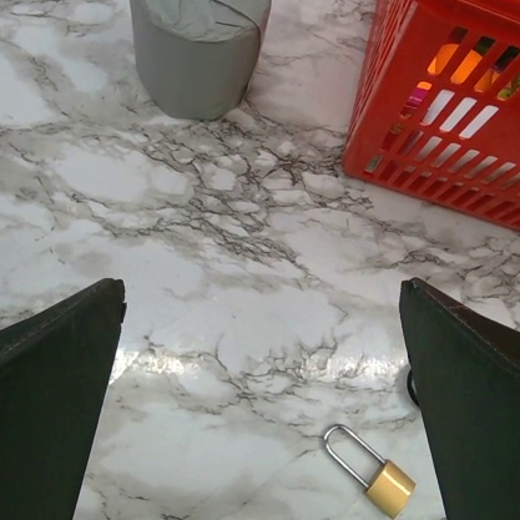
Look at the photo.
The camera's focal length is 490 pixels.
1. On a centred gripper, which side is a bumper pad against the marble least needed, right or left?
Right.
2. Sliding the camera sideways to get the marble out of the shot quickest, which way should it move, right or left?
Right.
